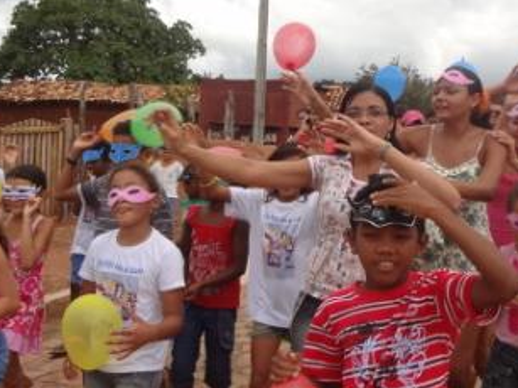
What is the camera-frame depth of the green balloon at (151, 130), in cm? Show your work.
Opposite edges: (129, 120), (182, 120)
Real size across the view ≈ 28.9 cm
Size in pixels = 182 − 129 = 53 px
Focal length ≈ 650 px
Depth = focal length × real size / size in pixels = 650 × 28.9 / 53 = 354.4 cm
